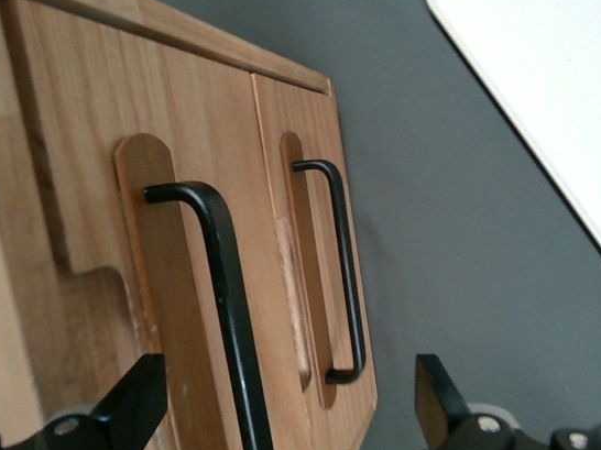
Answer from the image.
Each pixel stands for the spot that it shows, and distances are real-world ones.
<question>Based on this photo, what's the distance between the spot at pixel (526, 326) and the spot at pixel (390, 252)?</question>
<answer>14.2 centimetres</answer>
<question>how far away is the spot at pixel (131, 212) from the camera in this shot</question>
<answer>15.4 centimetres</answer>
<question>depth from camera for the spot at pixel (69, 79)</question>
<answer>13.8 centimetres</answer>
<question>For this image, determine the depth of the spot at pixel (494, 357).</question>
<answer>40.4 centimetres</answer>
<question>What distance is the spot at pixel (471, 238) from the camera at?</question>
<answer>39.1 centimetres</answer>
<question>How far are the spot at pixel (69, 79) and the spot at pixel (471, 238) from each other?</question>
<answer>35.1 centimetres</answer>
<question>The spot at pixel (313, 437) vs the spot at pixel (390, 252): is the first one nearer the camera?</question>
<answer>yes</answer>
